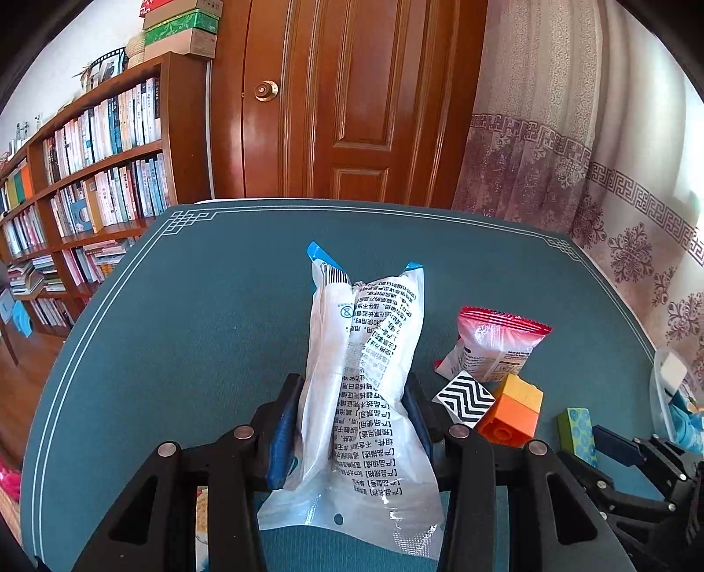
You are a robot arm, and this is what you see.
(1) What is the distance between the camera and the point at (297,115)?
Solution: ~62.4 centimeters
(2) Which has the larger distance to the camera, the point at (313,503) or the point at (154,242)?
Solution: The point at (154,242)
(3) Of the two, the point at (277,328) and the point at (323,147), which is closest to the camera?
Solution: The point at (277,328)
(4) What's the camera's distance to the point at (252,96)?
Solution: ~56.3 centimeters
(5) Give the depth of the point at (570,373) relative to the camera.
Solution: ~18.4 centimeters
